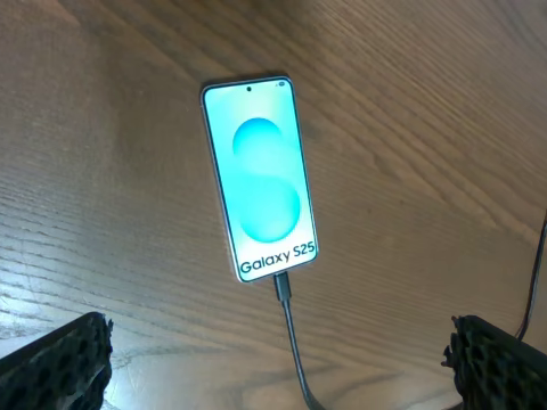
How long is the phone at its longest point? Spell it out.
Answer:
Fourteen centimetres
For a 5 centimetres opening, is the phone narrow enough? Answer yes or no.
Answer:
No
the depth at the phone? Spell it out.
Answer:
Twenty-six centimetres
